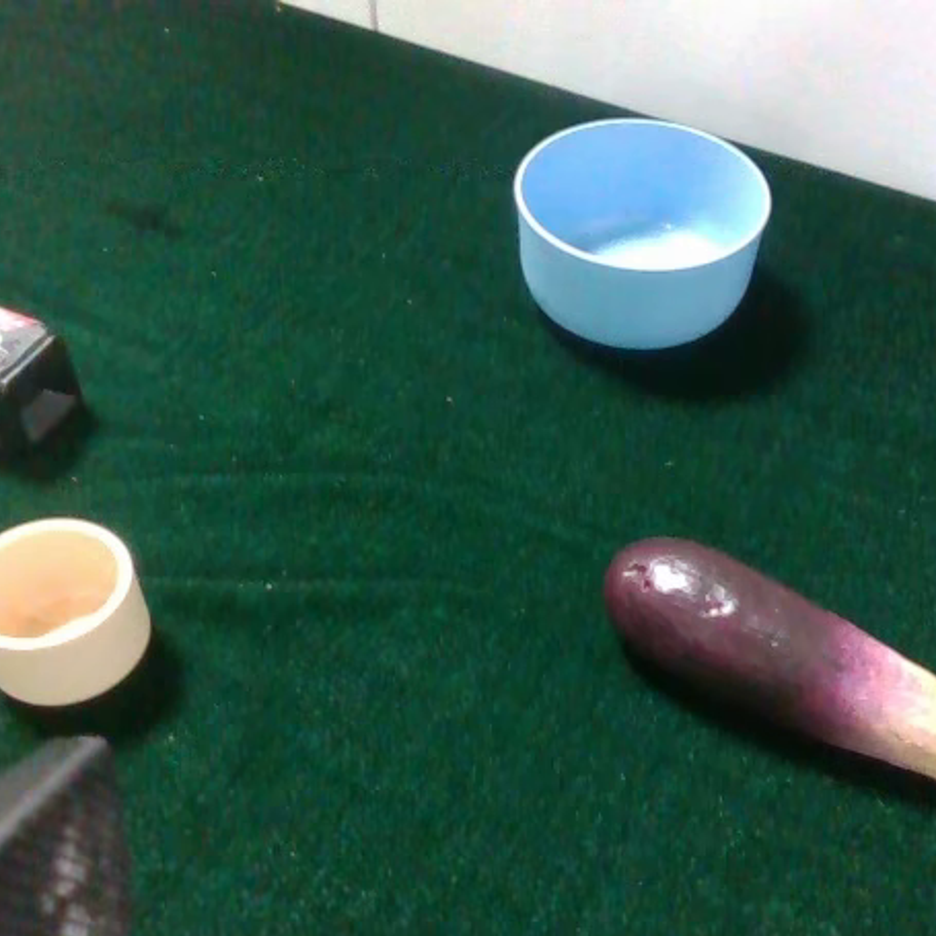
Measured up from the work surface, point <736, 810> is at 0 in.
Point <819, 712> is 1 in above the work surface.
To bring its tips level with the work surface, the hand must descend 10 in.
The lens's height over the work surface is 15 in.
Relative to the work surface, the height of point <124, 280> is 0 in.
